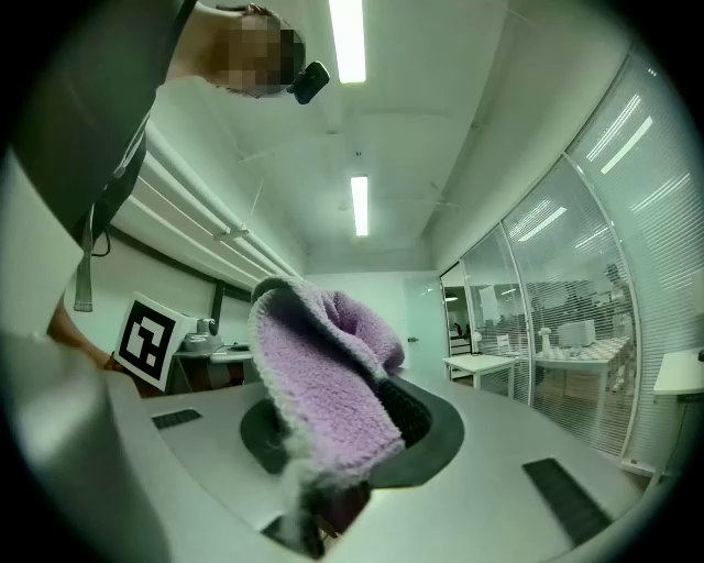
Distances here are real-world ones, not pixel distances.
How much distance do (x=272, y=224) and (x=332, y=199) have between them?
1056 millimetres

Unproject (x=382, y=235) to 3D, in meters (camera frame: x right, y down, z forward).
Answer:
(0.618, -1.025, 3.566)

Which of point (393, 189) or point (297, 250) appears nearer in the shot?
point (393, 189)

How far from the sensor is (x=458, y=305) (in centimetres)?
313.1

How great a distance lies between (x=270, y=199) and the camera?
7.582 feet

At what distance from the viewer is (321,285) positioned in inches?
138.42

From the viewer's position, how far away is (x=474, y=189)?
1849mm

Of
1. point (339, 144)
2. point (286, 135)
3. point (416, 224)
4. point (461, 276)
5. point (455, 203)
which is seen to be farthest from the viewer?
point (416, 224)

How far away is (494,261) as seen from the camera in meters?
1.729

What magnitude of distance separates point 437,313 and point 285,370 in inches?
140.22

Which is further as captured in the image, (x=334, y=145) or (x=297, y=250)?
(x=297, y=250)

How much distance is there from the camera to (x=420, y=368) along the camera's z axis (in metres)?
2.847

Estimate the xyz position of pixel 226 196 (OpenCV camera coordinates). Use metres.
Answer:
(-1.463, -0.983, 1.495)

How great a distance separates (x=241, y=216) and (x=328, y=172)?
1294 mm

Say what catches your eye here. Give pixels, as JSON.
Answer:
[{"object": "fleecy cloth", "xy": [329, 378]}]

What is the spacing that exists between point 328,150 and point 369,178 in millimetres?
714

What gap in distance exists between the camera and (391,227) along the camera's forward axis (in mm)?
3281

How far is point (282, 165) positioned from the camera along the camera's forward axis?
6.092 feet
